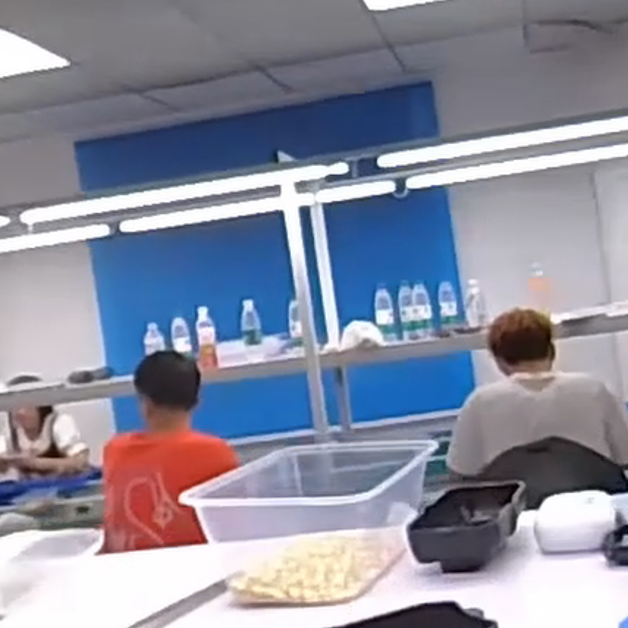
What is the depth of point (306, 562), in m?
0.582
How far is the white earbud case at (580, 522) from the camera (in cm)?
57.4
